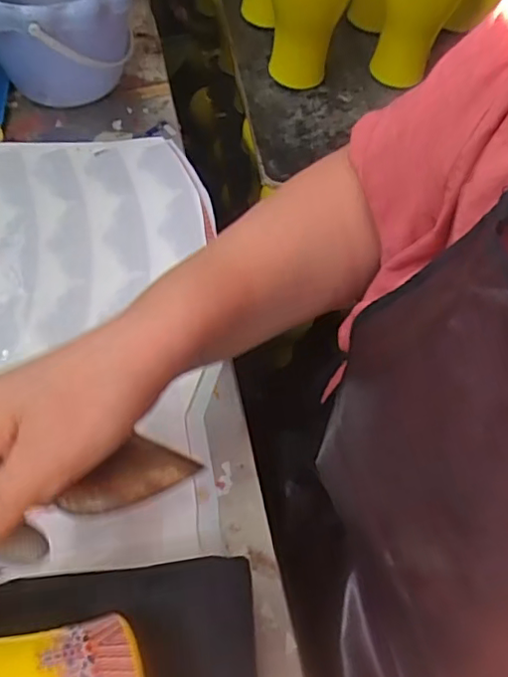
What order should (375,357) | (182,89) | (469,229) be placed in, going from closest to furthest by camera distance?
1. (469,229)
2. (375,357)
3. (182,89)

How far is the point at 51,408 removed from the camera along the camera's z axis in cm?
25.5

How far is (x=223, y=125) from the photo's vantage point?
3.522ft

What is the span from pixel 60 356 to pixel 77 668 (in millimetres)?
124

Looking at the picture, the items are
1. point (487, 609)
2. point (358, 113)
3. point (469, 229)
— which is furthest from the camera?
point (358, 113)

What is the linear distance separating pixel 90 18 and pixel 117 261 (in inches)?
7.72

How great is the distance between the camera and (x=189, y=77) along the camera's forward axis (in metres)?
1.102

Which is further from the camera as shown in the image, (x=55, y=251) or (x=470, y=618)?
(x=55, y=251)

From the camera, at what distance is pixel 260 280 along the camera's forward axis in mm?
327

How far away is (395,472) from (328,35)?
60.1 cm

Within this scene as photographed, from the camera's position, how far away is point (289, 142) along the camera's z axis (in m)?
0.659

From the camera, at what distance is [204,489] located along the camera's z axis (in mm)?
386

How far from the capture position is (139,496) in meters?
0.259

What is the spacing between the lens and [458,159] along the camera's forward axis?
10.12 inches

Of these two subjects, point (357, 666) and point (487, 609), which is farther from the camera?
point (357, 666)

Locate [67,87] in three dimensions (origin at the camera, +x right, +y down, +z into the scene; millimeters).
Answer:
(-170, -228, 532)

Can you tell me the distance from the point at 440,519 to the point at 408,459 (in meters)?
0.027

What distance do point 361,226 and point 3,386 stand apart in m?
0.225

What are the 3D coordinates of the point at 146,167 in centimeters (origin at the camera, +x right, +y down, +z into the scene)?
(-9.7, -15.5, 53.2)

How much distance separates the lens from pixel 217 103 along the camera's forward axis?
1.203 meters

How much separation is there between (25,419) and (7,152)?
0.343 metres

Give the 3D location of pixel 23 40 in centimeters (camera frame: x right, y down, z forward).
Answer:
(-18.4, -23.8, 46.5)

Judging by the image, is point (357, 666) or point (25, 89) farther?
point (25, 89)
